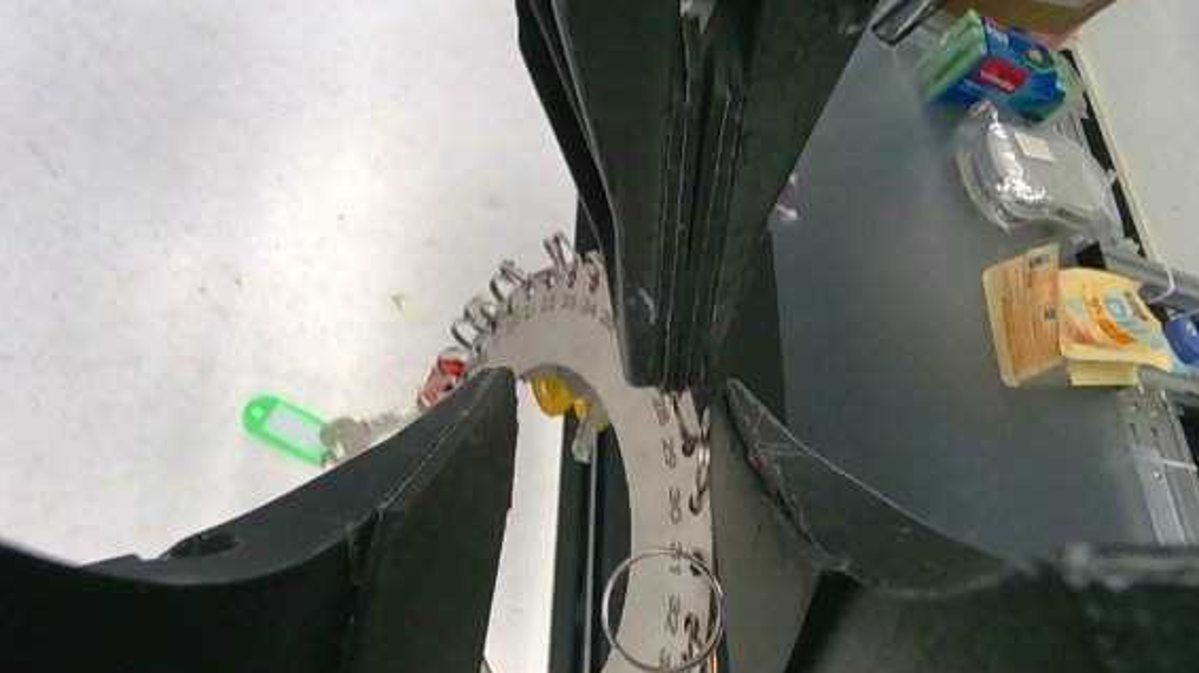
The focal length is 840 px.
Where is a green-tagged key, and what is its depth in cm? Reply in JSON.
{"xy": [272, 420], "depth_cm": 42.4}
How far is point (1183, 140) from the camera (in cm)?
231.0
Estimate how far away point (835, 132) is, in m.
0.75
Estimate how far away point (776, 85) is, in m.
0.12
